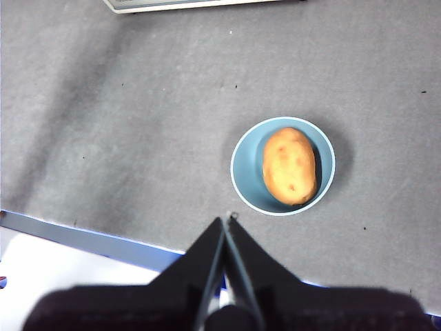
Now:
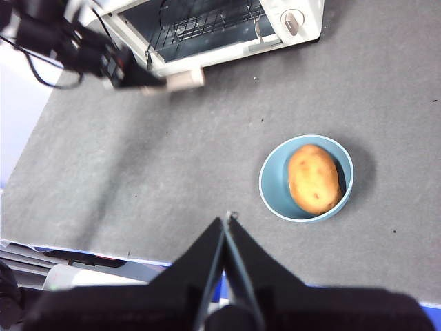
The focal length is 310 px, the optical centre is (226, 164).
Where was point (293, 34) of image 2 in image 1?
out of view
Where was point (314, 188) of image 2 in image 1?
[291, 179]
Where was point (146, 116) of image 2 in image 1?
[97, 60]
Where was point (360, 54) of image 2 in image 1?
[352, 24]
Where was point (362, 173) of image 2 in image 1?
[339, 163]
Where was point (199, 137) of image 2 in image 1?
[161, 96]
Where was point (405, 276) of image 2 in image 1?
[369, 274]
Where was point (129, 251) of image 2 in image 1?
[75, 220]
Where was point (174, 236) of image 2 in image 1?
[129, 209]
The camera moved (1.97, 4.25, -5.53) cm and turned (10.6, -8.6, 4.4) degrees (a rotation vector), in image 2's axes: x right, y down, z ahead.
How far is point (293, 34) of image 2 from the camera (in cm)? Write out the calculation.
Same point in image 1: out of view, so can't triangulate
Estimated depth ≈ 50.5 cm
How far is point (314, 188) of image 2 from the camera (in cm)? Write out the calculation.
Same point in image 1: (291, 179)
Lens distortion: small
Corrected for the turn = (291, 179) rotated by (-10.6, 8.6, -4.4) degrees = (347, 232)
Disparity in y = 232 - 188 = 44 px
Pixels from centre = 232 - 164 = 68 px
Depth = (focal length · move down - pixels from centre · move ahead) / disparity = (310 · 4.25 - 68 · (-5.53)) / 44 = (1317.5 - (-376.04)) / 44 = 1693.54 / 44 = 38.5 cm
